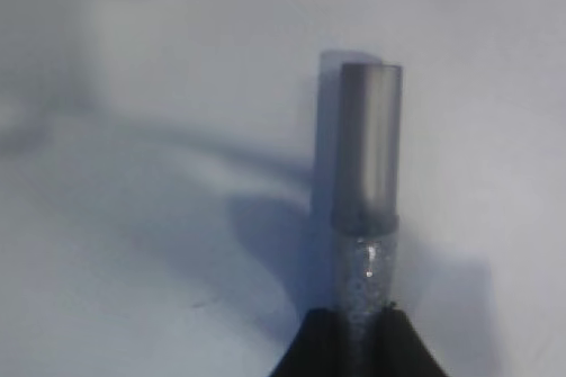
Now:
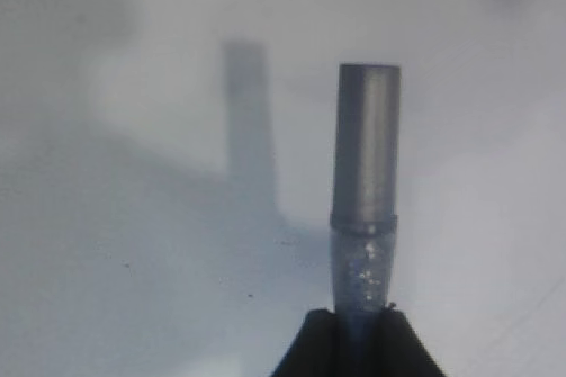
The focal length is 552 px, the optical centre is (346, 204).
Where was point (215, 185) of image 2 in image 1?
[65, 255]
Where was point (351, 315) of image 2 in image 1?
moved
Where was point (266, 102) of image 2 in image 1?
[94, 109]
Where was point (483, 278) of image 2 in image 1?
[505, 276]
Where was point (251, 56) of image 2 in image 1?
[41, 40]
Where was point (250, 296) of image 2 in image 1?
out of view
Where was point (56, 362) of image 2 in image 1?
out of view
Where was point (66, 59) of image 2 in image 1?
out of view
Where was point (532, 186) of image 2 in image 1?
[558, 122]
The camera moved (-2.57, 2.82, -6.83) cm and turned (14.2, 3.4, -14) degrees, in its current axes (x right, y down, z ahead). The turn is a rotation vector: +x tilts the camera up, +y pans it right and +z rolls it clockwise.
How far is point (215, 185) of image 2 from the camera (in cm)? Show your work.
In image 1: (65, 255)
Lens distortion: small
With the camera's turn undone = (65, 255) rotated by (-14.2, -3.4, 14) degrees = (-12, 321)
Disparity in x = -12 − 215 = -227 px
Pixels from centre = -12 − 346 = -358 px
Depth = (focal length × move right − pixels from centre × move ahead) ÷ disparity = (552 × (-2.57) − (-358) × (-6.83)) ÷ (-227) = (-1418.64 − 2445.14) ÷ (-227) = -3863.78 ÷ (-227) = 17.0 cm
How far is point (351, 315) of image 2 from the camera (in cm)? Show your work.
In image 1: it moved, so can't triangulate
Depth ≈ 11.6 cm
